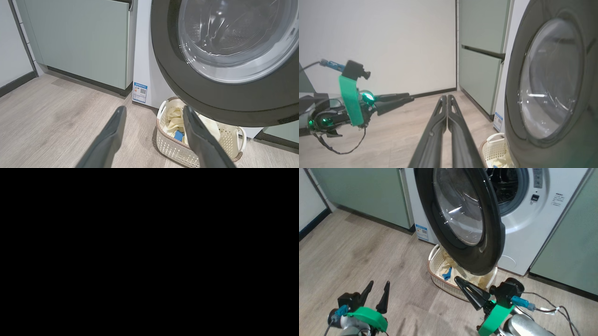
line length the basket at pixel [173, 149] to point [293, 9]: 53 cm
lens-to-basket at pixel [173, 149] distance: 49 cm
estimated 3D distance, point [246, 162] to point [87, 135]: 67 cm
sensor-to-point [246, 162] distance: 57 cm
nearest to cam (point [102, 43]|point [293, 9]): Point [293, 9]
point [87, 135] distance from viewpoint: 62 cm
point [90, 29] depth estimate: 62 cm
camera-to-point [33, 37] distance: 77 cm
